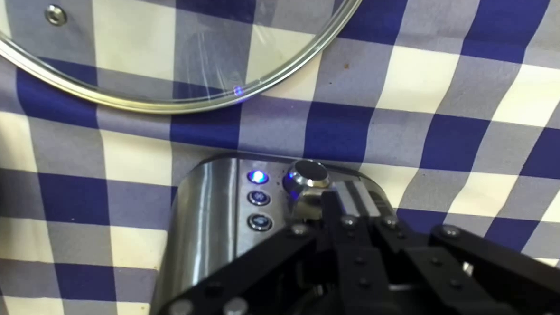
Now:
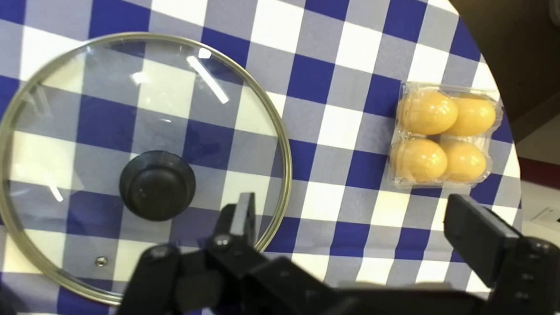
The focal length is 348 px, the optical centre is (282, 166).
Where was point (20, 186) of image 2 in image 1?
out of view
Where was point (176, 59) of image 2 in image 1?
out of view
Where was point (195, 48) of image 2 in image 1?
out of view
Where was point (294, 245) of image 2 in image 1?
[399, 30]
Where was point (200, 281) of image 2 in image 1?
on the gripper
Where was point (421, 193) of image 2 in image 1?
out of view
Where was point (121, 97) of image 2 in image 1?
out of view
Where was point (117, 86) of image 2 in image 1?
out of view
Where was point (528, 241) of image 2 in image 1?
on the gripper
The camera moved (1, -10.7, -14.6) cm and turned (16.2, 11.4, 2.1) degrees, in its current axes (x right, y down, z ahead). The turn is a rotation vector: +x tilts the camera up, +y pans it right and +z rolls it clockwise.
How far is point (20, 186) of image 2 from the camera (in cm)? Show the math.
Match in image 1: out of view, so can't triangulate
Depth by eye ≈ 29.1 cm
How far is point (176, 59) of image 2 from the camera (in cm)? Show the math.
Match in image 1: out of view, so can't triangulate
Depth by eye ≈ 29.9 cm
